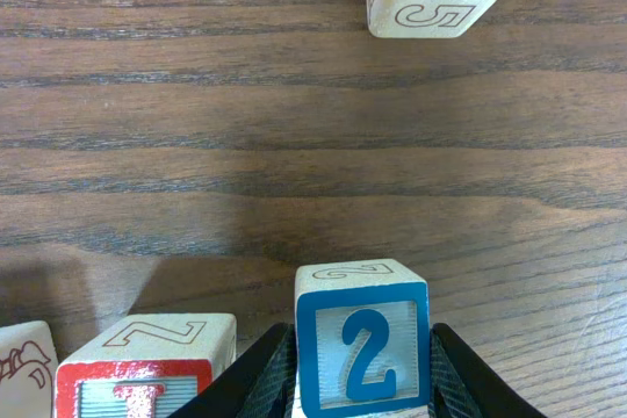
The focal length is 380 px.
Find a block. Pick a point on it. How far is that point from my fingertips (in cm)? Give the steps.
Where the fingertips would meet: at (354, 343), depth ≈ 9.5 cm
Block: at (361, 297), depth ≈ 7.9 cm
Forward = object depth - fingertip depth = 7.9 - 9.5 = -1.6 cm
Right of the fingertips ≈ 0.2 cm
Down from the fingertips ≈ -1.5 cm
Straight-line distance = √(forward² + right² + down²) = √((-1.6)² + 0.2² + (-1.5)²) = 2.2 cm
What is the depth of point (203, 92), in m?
0.10
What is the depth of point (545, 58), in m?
0.12
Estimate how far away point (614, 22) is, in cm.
12.3
